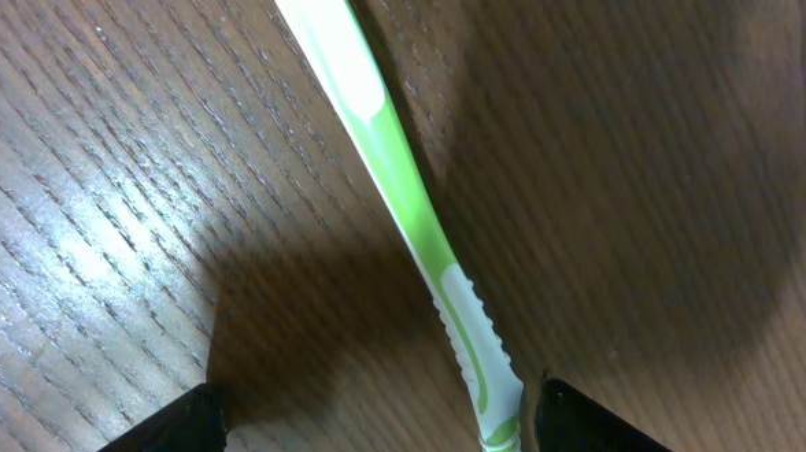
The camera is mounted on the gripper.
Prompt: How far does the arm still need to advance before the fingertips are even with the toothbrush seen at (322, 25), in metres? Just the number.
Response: 0.012

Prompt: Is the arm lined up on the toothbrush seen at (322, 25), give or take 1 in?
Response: nope

